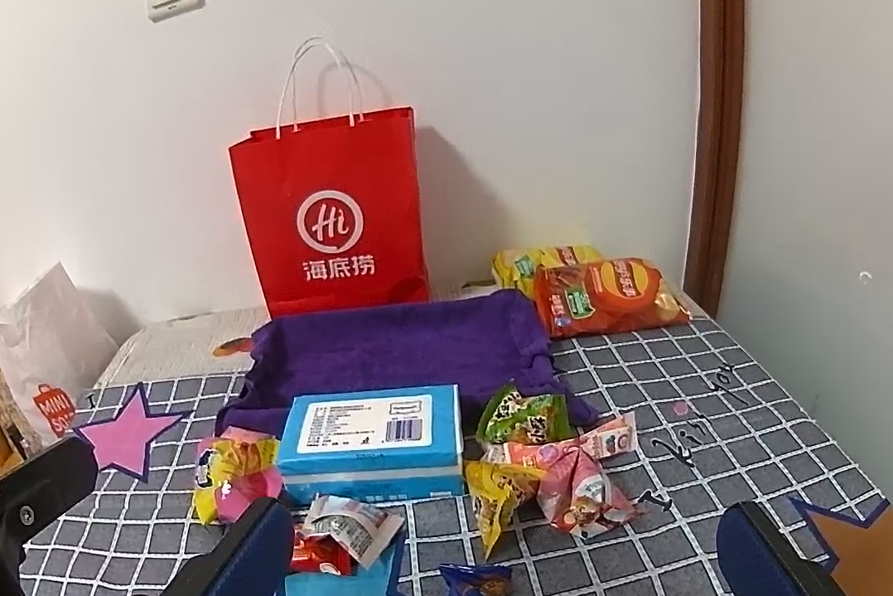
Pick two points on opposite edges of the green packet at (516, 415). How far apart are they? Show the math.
Real size ≈ 7.7 cm
Opposite edges: (480, 417), (567, 413)
Size in pixels = sqrt((567 - 480)^2 + (417 - 413)^2) = 87 px
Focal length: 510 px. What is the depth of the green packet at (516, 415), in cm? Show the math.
Distance = focal length * real size / size in pixels = 510 * 7.7 / 87 = 45.1 cm
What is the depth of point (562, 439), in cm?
45.1
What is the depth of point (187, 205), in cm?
63.5
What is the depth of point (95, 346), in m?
0.619
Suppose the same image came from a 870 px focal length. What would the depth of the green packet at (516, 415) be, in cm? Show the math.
Distance = focal length * real size / size in pixels = 870 * 7.7 / 87 = 77.0 cm
